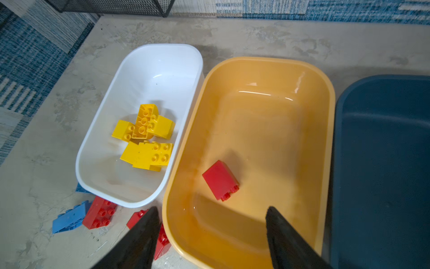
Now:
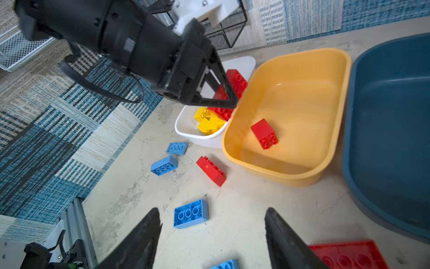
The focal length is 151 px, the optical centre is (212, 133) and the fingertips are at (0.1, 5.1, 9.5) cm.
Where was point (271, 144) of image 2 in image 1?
[231, 191]
